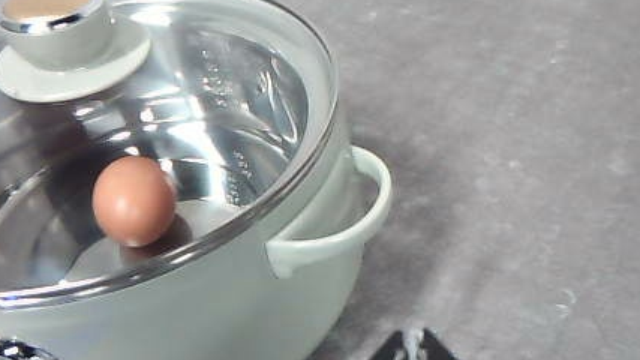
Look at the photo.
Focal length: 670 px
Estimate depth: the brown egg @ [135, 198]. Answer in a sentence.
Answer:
I'd say 36.0 cm.
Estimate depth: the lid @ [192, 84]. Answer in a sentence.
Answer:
I'd say 41.1 cm.
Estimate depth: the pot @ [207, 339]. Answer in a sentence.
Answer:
I'd say 29.6 cm.
